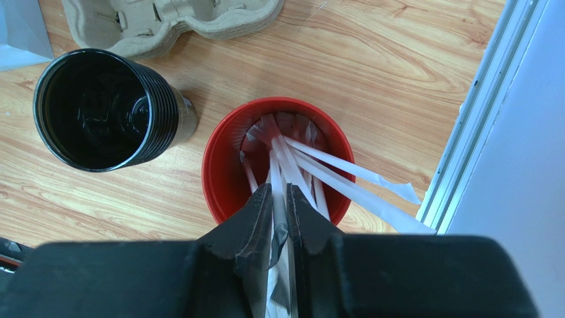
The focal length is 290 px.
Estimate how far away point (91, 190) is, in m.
0.360
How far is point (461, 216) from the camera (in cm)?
35.5
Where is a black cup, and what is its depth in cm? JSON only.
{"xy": [112, 115], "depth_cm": 27.3}
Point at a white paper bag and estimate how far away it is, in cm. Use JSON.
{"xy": [26, 51], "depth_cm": 31.0}
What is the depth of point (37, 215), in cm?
36.8
